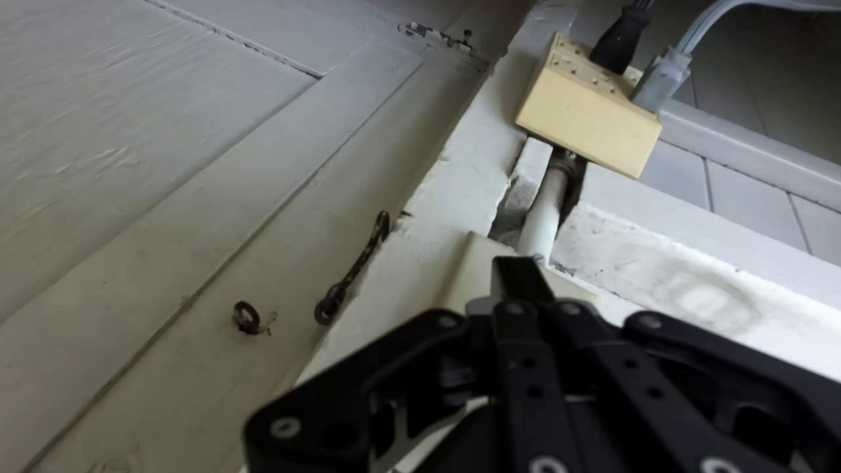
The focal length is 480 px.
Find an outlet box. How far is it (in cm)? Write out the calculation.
Pixel: (579, 112)
Opposite edges: (533, 77), (657, 137)
Apparent size = √((657 - 533)² + (137 - 77)²) = 138 px
True size ≈ 8.7 cm
Depth = focal length · true size / apparent size = 480 · 8.7 / 138 = 30.3 cm
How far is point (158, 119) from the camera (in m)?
0.320
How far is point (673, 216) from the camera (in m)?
0.278
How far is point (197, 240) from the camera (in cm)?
25.9
